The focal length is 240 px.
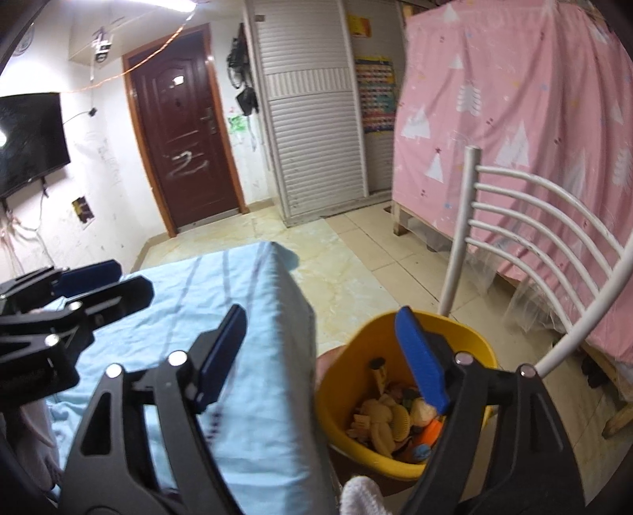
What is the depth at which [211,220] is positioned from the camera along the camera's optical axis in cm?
238.1

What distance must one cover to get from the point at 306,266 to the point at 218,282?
4.213ft

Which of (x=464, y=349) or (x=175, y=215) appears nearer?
(x=464, y=349)

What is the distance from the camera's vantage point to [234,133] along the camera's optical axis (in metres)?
2.017

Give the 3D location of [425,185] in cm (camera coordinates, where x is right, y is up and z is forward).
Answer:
(58.6, 36.0, 124.0)

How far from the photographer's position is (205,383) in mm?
66

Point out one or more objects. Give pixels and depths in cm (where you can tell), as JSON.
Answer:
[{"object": "yellow bin", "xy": [340, 400], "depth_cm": 34.6}, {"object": "dark screen", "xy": [27, 142]}, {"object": "brown door", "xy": [182, 130], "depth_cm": 185.6}]

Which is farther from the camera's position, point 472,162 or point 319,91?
point 319,91

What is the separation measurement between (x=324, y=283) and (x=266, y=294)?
3.795ft

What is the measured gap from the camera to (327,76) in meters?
1.499

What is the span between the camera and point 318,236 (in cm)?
183.4

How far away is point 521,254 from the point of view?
0.769 meters

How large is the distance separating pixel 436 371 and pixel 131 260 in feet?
7.980

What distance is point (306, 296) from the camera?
1329 mm

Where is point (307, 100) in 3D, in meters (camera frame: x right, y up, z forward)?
(-0.097, 1.094, 1.555)

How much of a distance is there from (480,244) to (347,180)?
170.1cm

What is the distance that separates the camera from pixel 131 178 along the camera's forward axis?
1.802 m

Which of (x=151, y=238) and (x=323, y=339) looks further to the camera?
(x=151, y=238)
